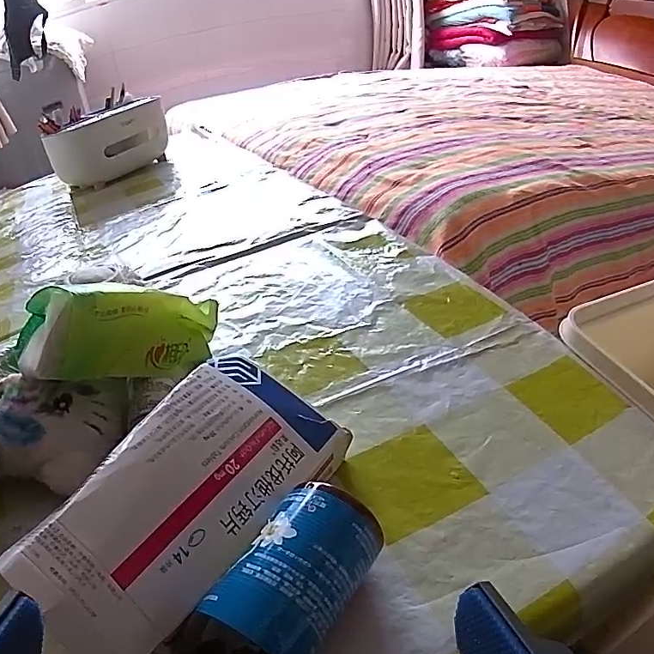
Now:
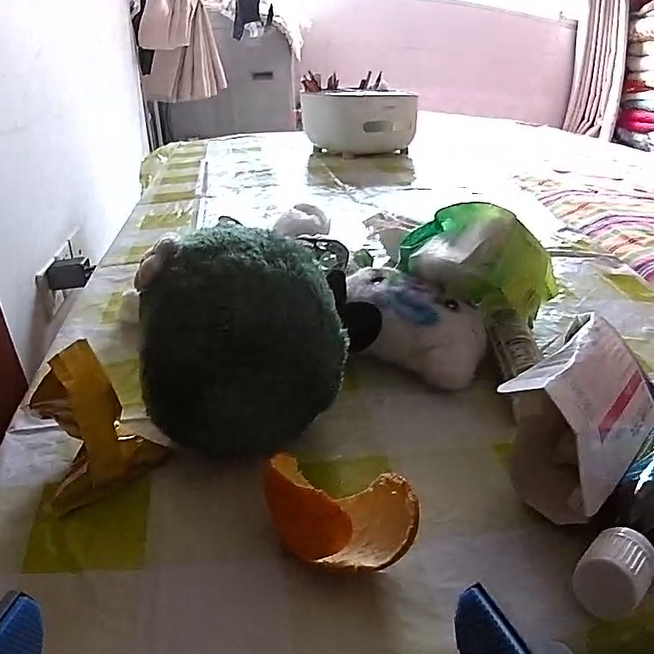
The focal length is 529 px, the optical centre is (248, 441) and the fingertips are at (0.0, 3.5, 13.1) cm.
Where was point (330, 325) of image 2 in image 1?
out of view
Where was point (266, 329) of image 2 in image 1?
out of view
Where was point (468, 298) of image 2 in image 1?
[80, 387]
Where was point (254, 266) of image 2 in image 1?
out of view
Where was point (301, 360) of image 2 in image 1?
out of view
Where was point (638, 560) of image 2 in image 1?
out of view
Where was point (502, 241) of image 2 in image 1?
[64, 331]
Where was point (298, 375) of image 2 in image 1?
out of view
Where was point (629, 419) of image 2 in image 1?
[222, 512]
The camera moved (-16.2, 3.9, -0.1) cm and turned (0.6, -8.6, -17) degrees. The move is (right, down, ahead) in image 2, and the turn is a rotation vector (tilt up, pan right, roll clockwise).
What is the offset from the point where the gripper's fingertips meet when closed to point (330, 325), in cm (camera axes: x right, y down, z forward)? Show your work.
Match in image 1: out of view, so can't triangulate
Depth by eye: about 22.2 cm
Right of the camera = (x - centre x) * depth / focal length = (330 - 248) * 22.2 / 529 = 3.4 cm
Down from the camera = (y - centre y) * depth / focal length = (325 - 441) * 22.2 / 529 = -4.9 cm
Offset = (right, down, depth) - fingertips = (3.4, -4.9, 22.2) - (0.0, 3.5, 13.1) = (3.4, -8.4, 9.1) cm
Between the fingers? no
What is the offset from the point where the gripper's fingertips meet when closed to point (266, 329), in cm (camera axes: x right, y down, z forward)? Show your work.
Match in image 1: out of view, so can't triangulate
Depth by eye: about 20.7 cm
Right of the camera = (x - centre x) * depth / focal length = (266 - 248) * 20.7 / 529 = 0.7 cm
Down from the camera = (y - centre y) * depth / focal length = (329 - 441) * 20.7 / 529 = -4.4 cm
Offset = (right, down, depth) - fingertips = (0.7, -4.4, 20.7) - (0.0, 3.5, 13.1) = (0.7, -7.9, 7.6) cm
Between the fingers? no
